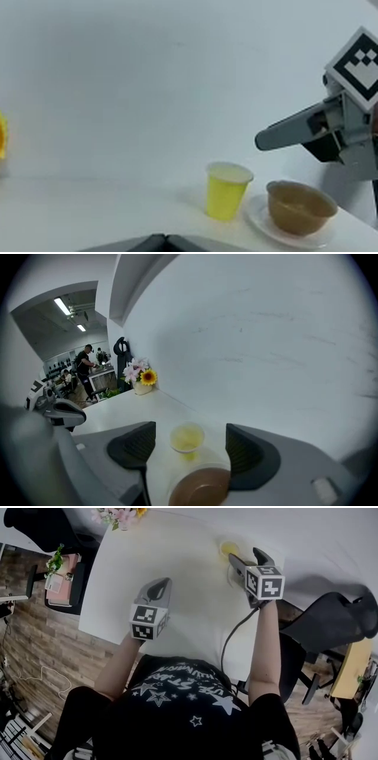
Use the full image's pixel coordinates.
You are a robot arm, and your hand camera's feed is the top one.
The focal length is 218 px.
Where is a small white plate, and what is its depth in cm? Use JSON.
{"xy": [257, 221], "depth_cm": 31.1}
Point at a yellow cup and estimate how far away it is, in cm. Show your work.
Pixel: (226, 191)
Endpoints: (207, 183), (242, 199)
Size in the image = sqrt((242 - 207)^2 + (199 - 183)^2) = 38 px
True size ≈ 5.7 cm
Depth = focal length * true size / size in the image = 218 * 5.7 / 38 = 32.7 cm
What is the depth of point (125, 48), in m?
0.360
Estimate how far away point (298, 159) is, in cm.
53.5
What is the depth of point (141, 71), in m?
0.377
